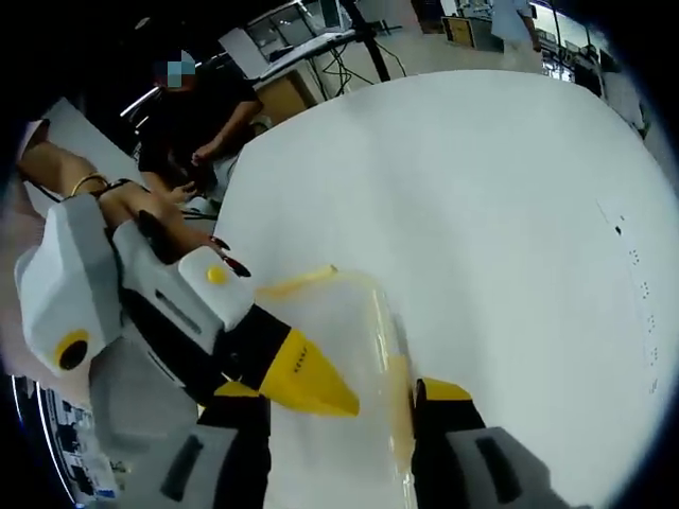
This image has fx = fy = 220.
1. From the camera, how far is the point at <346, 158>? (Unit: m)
0.287 m
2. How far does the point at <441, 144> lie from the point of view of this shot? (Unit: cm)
23.5 cm
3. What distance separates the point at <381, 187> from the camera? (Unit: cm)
24.1 cm
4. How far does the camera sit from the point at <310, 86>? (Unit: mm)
1331 mm
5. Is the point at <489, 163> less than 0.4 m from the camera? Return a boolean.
true
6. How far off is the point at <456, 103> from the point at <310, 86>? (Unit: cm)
170.1 cm
